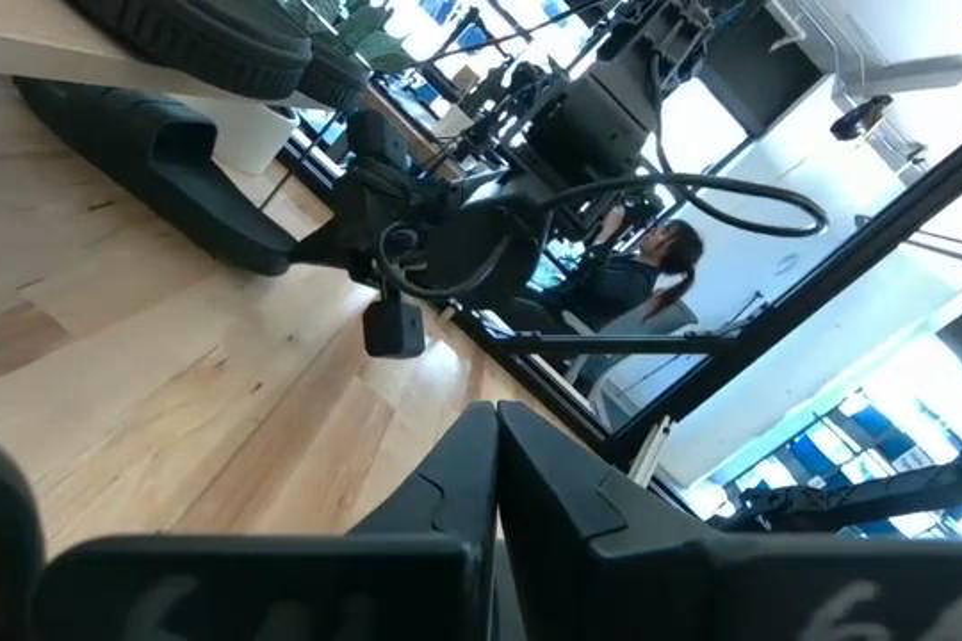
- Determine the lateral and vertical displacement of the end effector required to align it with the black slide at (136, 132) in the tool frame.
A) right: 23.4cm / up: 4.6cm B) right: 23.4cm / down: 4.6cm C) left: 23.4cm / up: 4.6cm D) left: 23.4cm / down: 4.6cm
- C
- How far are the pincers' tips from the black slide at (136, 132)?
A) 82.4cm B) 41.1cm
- B
